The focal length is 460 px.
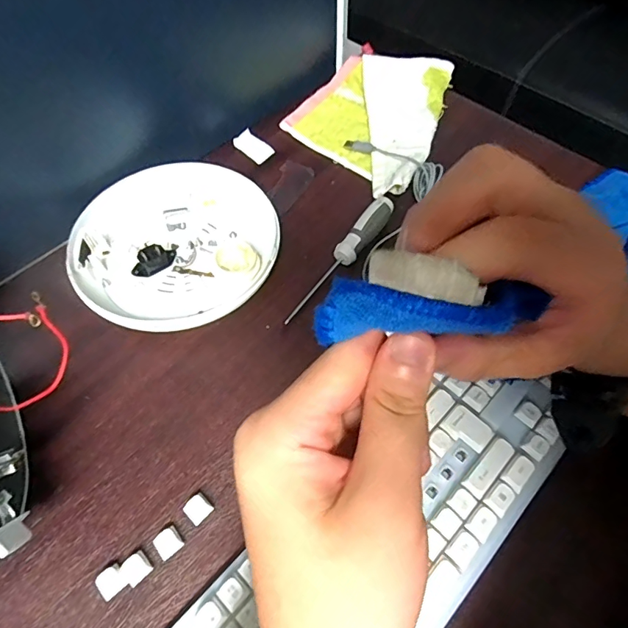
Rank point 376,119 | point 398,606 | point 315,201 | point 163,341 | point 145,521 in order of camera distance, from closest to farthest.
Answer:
point 398,606
point 145,521
point 163,341
point 315,201
point 376,119

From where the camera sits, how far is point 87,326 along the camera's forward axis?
0.444 meters

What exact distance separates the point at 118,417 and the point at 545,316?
35.4cm

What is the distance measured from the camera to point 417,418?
13.9 centimetres

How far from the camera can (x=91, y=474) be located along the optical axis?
14.77 inches

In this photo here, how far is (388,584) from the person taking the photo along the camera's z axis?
12.3cm

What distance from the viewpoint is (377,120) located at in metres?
0.589

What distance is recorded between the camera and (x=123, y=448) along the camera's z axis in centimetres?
38.4

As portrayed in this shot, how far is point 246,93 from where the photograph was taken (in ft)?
2.125

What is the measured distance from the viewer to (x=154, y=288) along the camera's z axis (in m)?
0.456

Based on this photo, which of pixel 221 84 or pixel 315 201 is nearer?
pixel 315 201

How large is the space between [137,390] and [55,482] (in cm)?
9.4

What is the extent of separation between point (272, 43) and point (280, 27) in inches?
0.87

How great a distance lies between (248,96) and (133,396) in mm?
459

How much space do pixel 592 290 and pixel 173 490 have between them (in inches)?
13.05

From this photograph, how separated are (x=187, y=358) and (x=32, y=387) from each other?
14.1 cm

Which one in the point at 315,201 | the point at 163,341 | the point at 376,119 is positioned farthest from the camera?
the point at 376,119

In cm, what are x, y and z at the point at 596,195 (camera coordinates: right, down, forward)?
(32.1, -13.4, 52.4)

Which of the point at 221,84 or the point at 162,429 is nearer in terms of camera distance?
the point at 162,429

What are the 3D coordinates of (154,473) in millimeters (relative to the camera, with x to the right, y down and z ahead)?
(-129, 130, 373)

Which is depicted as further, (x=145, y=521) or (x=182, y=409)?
(x=182, y=409)

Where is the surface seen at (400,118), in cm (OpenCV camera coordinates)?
(11.0, -24.9, 58.7)

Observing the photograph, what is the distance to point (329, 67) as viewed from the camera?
2.101ft
